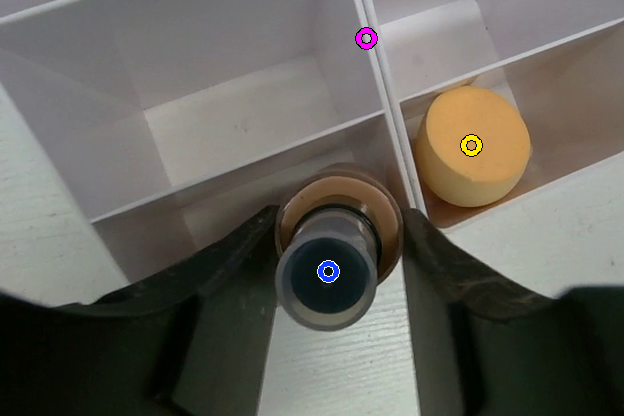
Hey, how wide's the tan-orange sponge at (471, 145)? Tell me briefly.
Maybe 3.9 cm.

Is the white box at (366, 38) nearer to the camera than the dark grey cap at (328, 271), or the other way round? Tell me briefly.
The dark grey cap is nearer.

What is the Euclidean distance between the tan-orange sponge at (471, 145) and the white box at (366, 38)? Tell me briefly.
It comes to 5.3 cm.

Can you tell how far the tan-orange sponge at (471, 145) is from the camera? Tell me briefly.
That's 15.3 cm.

